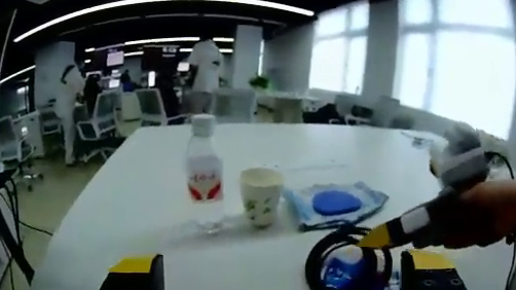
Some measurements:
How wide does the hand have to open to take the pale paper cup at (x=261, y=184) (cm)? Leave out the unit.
5.9
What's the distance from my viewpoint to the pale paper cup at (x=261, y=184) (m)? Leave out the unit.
0.341
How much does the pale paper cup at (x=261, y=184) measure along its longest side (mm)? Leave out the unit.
99
